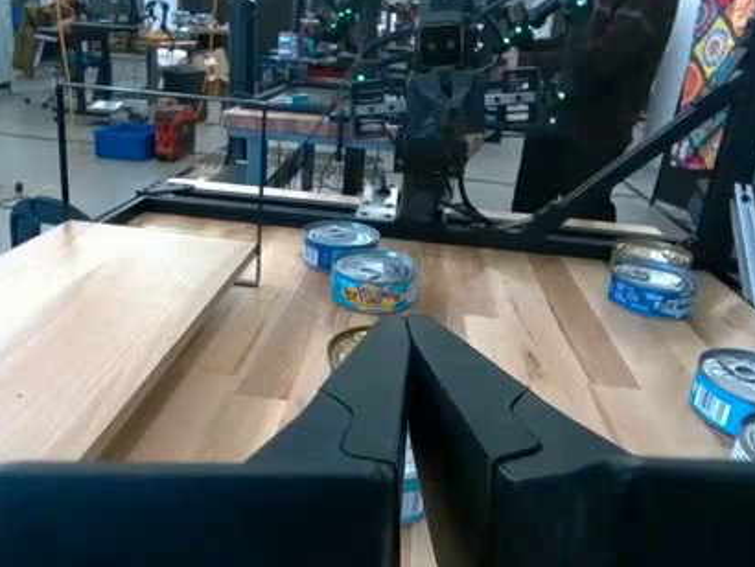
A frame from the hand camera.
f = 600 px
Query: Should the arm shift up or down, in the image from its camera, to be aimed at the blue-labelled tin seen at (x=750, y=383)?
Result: down
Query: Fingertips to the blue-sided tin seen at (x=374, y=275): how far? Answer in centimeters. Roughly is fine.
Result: 44 cm
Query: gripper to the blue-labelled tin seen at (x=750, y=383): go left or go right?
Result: right
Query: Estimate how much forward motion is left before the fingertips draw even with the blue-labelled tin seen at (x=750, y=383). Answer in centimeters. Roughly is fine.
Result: 26 cm
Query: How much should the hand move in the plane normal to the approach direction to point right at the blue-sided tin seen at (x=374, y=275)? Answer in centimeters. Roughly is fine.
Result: right by 1 cm, then down by 16 cm
